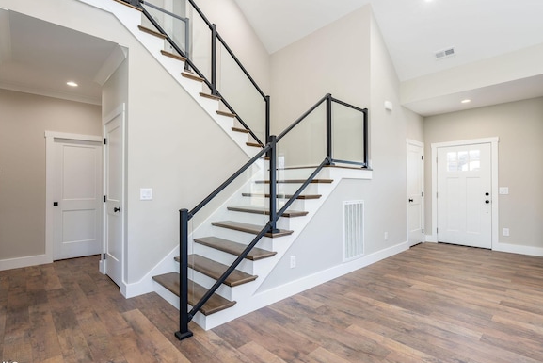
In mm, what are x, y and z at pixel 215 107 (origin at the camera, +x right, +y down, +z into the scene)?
(-713, -923, 3725)

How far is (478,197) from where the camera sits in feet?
18.0

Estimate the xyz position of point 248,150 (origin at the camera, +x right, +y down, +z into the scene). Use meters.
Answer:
(-0.32, -0.43, 4.14)

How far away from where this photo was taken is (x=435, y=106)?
5.34 metres

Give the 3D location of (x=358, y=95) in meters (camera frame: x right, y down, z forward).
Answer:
(1.31, -1.30, 4.52)

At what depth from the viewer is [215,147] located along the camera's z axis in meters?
3.73

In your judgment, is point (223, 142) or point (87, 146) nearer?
point (223, 142)

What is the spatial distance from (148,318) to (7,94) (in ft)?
13.0

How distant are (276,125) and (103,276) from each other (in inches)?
147

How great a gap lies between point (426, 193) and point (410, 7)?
357 centimetres

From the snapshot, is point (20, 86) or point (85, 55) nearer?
point (85, 55)

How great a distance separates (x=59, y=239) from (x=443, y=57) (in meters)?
6.60

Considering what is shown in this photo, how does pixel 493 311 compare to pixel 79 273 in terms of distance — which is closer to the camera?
pixel 493 311

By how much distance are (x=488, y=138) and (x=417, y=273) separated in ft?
10.4

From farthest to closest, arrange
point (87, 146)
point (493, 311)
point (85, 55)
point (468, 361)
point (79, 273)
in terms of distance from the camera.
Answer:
point (87, 146)
point (79, 273)
point (85, 55)
point (493, 311)
point (468, 361)

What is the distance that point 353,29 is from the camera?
4561 millimetres

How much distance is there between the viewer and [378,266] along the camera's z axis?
4.25 m

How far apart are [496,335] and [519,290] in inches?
54.6

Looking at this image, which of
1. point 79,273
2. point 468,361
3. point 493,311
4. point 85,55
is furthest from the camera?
point 79,273

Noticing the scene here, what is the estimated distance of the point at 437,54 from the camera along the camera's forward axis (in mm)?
4597

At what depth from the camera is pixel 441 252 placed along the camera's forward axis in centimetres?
518

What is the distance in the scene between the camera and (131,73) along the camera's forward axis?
10.1ft

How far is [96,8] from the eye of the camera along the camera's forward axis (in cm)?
287
